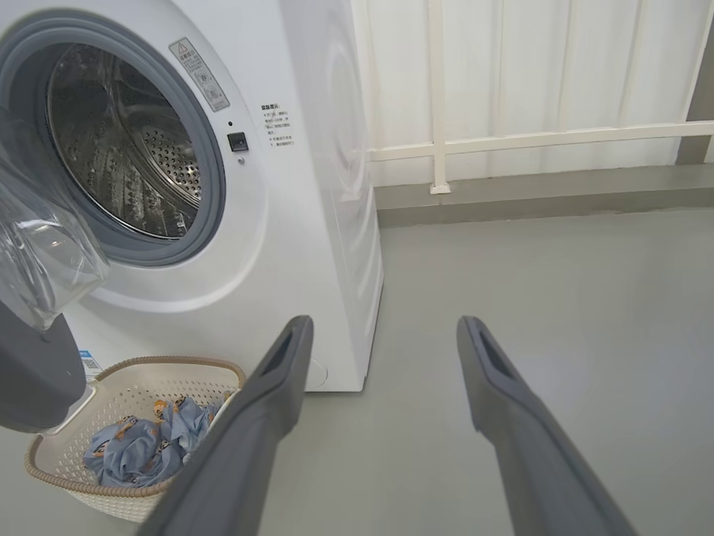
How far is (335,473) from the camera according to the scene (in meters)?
0.552

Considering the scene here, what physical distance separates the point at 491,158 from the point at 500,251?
1.590 ft

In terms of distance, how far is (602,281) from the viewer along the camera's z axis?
84.2cm

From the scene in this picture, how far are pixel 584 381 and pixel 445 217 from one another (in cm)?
75.6

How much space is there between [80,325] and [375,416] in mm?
537

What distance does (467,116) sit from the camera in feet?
3.994

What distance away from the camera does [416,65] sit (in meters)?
1.161

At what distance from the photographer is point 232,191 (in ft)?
1.622

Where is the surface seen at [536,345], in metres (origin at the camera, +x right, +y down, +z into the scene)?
(0.347, 0.151, 0.707)

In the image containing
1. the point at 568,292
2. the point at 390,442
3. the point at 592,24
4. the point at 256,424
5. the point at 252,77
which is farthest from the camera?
the point at 592,24

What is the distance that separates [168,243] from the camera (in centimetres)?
58.0

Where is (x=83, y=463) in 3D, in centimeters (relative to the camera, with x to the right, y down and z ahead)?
(-40.7, 29.0, 55.1)

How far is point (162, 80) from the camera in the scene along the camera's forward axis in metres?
0.425

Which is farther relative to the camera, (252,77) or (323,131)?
(323,131)

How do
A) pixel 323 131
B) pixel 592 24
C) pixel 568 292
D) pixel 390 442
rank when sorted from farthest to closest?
1. pixel 592 24
2. pixel 568 292
3. pixel 390 442
4. pixel 323 131

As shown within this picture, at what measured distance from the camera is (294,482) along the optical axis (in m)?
0.550

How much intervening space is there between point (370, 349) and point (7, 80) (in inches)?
26.37

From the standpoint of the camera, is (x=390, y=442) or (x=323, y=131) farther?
(x=390, y=442)

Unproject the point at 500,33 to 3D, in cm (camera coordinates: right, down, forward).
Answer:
(42.5, -69.7, 106.9)

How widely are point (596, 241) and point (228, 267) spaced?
0.968m

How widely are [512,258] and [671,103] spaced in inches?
28.98

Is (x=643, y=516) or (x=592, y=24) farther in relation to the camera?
(x=592, y=24)

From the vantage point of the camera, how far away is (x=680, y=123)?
3.581 feet
